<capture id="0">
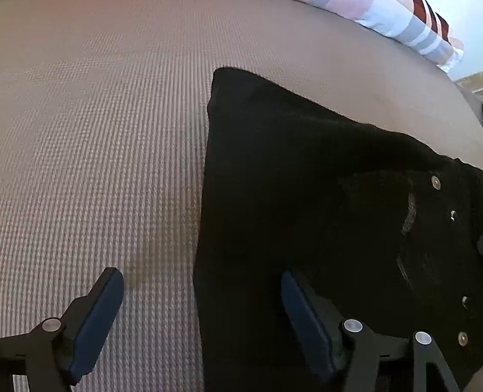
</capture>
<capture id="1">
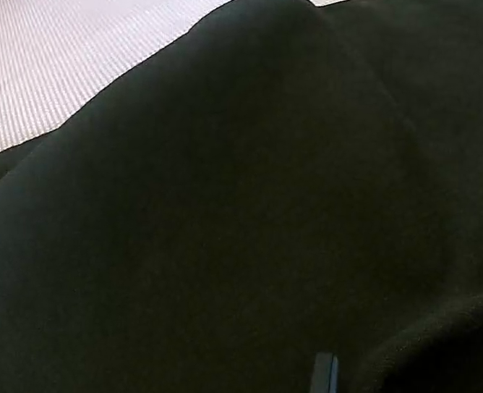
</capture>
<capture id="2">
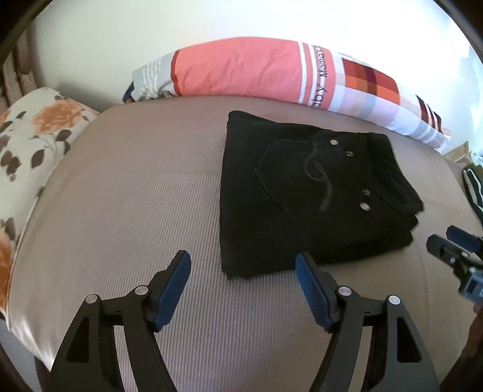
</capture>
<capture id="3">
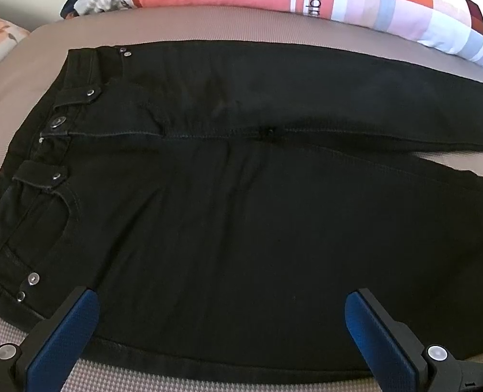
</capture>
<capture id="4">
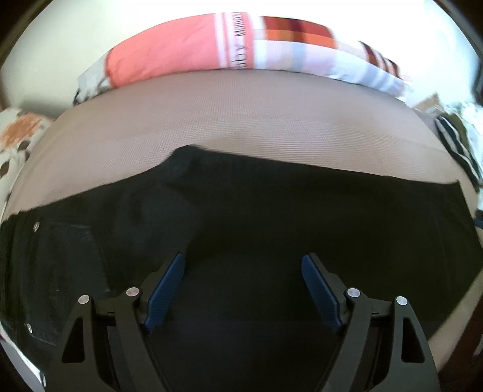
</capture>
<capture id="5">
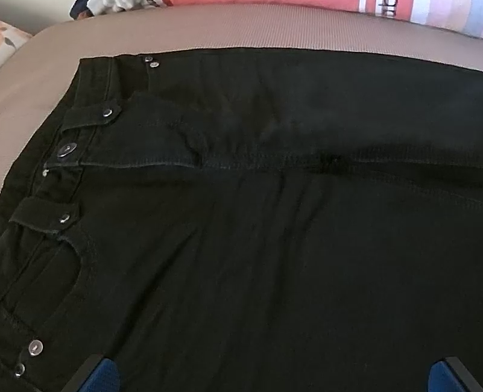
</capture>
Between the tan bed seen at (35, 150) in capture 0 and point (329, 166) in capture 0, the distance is 0.178 meters.
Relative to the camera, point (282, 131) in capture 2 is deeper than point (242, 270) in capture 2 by 0.083 meters.
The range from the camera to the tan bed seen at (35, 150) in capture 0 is 0.131 meters.
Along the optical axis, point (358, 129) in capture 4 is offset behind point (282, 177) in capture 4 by 0.078 meters.
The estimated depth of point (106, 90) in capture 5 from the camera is 0.352 meters.
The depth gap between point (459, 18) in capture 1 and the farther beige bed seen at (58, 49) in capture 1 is 0.048 meters.
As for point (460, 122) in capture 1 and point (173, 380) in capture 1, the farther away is point (460, 122) in capture 1.
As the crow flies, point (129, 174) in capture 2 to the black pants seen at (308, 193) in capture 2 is 0.249 meters.
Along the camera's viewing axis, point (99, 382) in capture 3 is 0.155 meters out.
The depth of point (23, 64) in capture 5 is 0.477 meters.
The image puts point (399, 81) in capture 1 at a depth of 0.190 meters.
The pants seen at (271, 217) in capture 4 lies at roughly 0.141 meters from the camera.
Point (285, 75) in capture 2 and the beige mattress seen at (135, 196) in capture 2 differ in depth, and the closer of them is the beige mattress seen at (135, 196) in capture 2.
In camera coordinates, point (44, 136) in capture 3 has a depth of 0.259 meters.
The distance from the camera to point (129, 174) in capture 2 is 0.242 meters.
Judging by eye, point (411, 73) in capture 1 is 0.194 meters from the camera.
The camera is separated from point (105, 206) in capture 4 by 0.137 meters.
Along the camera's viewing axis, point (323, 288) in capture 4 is 0.076 meters out.
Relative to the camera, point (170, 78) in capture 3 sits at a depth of 0.324 meters.
